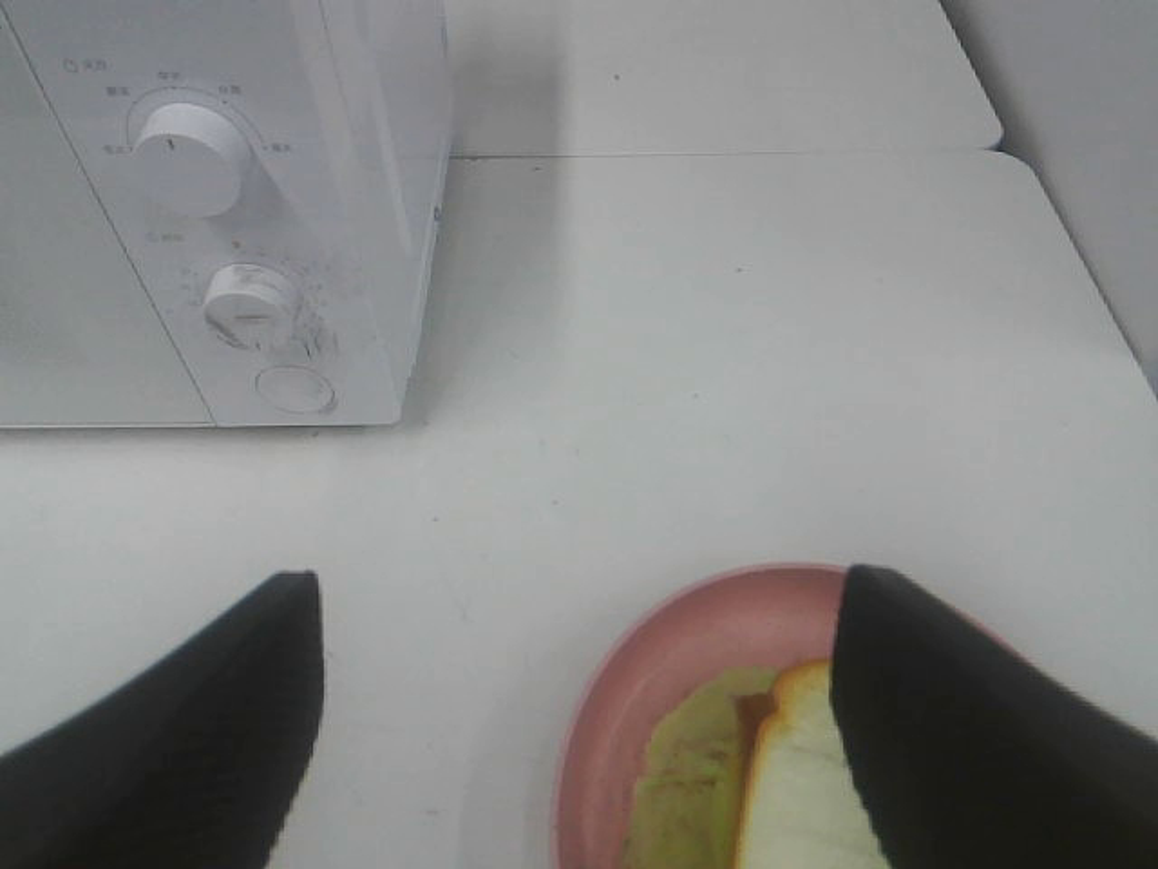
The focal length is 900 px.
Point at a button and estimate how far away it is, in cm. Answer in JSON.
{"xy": [295, 390], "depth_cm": 43.5}
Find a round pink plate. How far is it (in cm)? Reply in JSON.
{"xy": [769, 616], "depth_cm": 38.9}
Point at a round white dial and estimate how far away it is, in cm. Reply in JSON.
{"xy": [190, 154], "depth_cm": 31.3}
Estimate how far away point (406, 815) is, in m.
0.355
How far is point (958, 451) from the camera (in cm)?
46.5
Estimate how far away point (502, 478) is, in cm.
45.5
